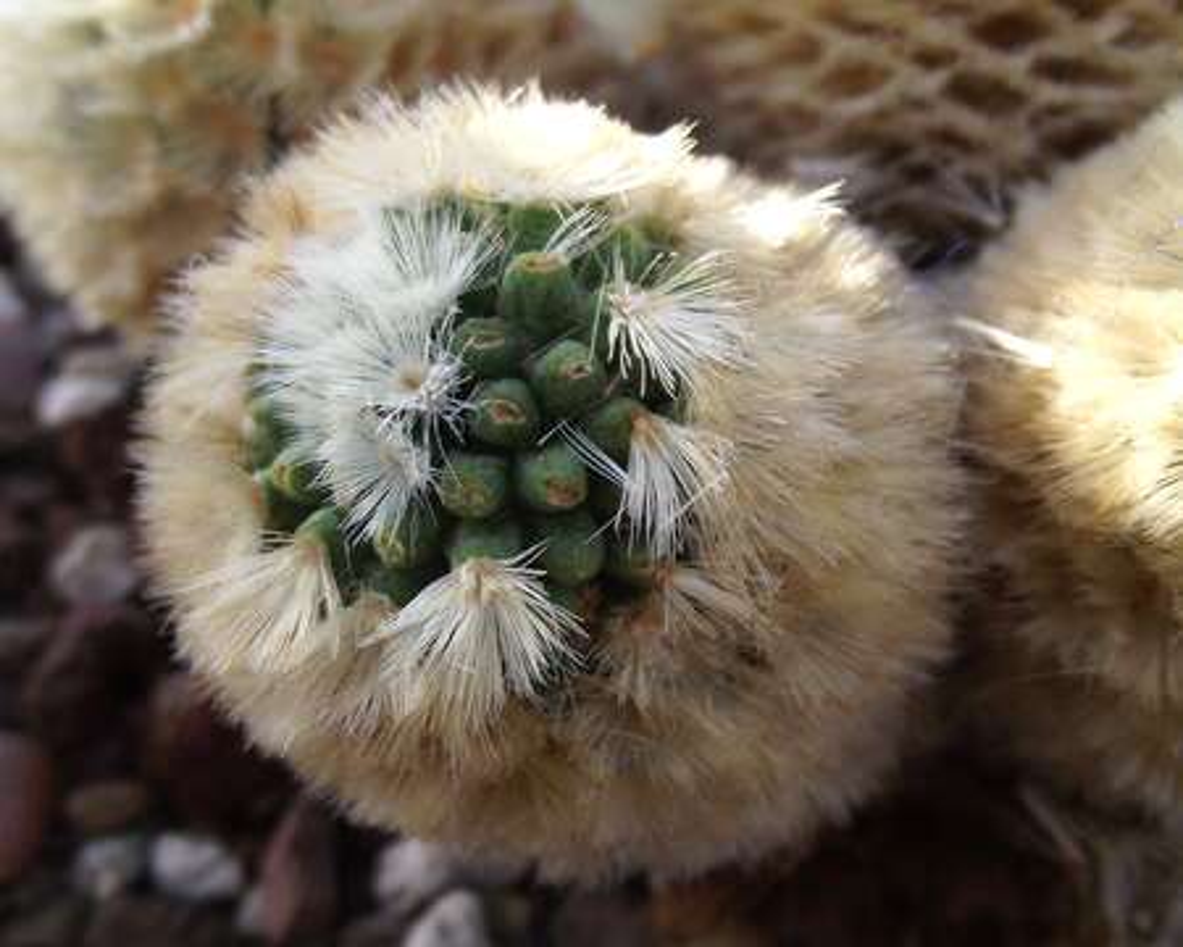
| width of the mammillaria carmenae cactus at pixel (553, 485) in scene (centimeters) | 3.7 |
| width of the cactus crown in scene (centimeters) | 2.1 |
| sensor-to-green tubercle at pixel (542, 295) distance (centimeters) | 9.2 |
| lens-to-mammillaria carmenae cactus at pixel (553, 485) distance (centimeters) | 9.0 |
| the cactus crown distance to camera (centimeters) | 9.0 |
